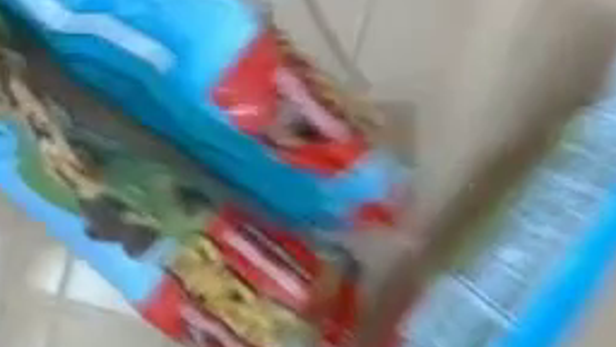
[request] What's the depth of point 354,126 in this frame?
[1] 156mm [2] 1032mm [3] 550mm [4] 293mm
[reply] [1] 156mm
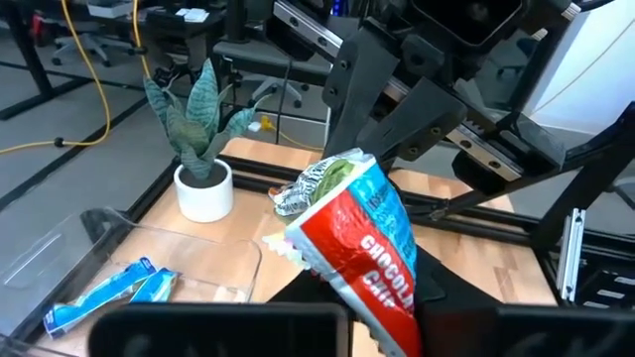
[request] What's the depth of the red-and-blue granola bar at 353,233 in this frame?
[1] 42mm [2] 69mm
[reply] [2] 69mm
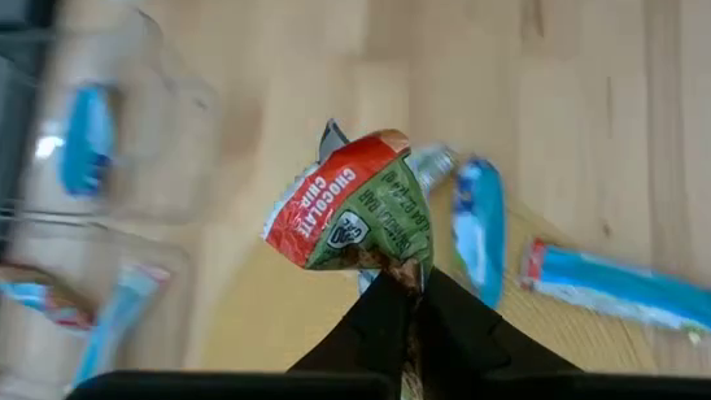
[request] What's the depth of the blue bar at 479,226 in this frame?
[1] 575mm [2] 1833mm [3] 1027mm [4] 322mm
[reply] [4] 322mm
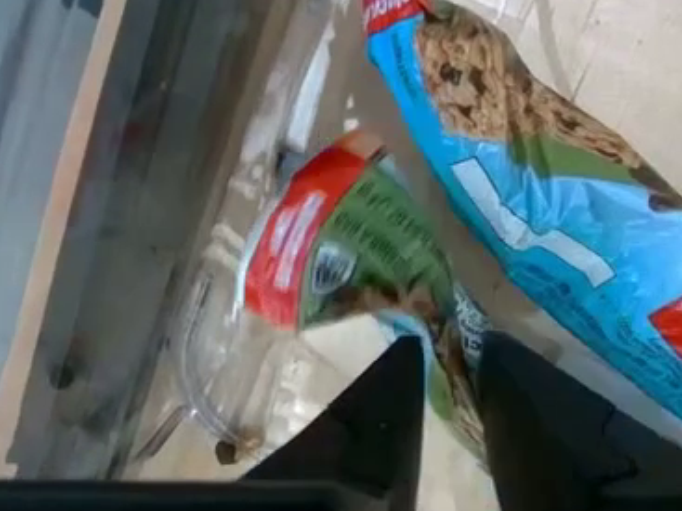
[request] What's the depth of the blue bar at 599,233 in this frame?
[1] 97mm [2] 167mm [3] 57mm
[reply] [1] 97mm
